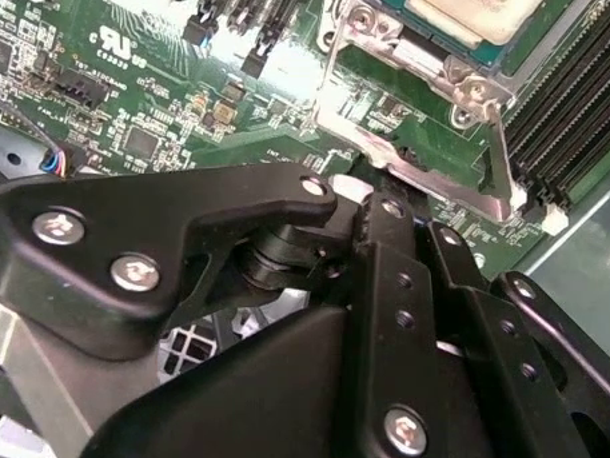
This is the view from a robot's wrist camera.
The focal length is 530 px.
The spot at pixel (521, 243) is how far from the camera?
Maybe 22.1 centimeters.
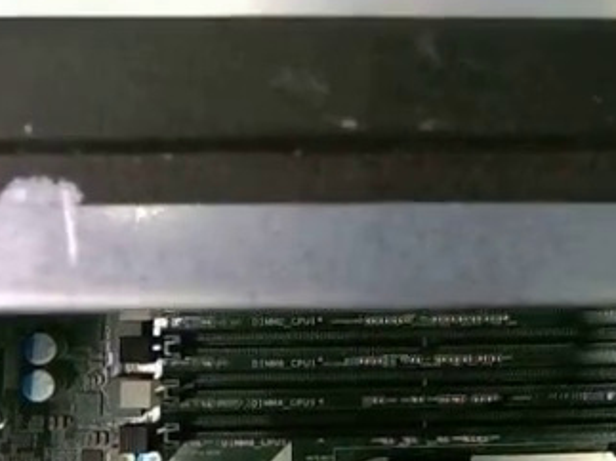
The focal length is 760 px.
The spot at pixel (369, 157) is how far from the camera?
Maybe 4.8 centimeters.
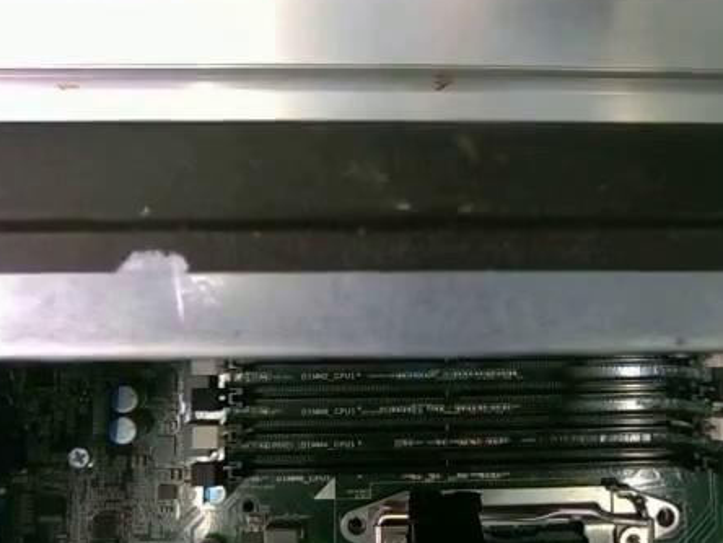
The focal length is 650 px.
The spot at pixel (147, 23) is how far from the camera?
Maybe 23.9 centimeters.
